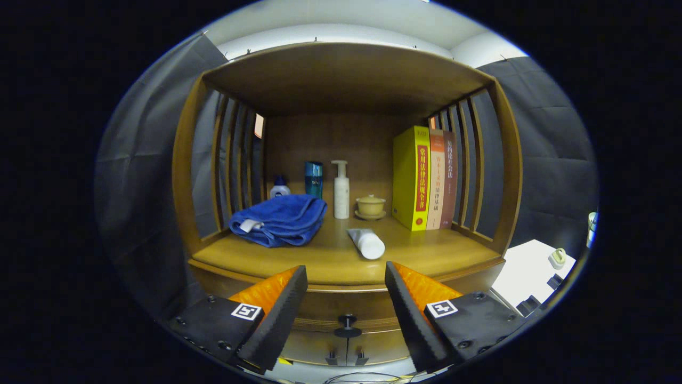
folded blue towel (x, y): (279, 220)
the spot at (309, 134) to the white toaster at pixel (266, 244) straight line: not in view
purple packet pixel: no purple packet in view
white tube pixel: (366, 242)
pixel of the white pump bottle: (341, 190)
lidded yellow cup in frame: YES
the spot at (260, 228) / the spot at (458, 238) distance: 16.0 inches
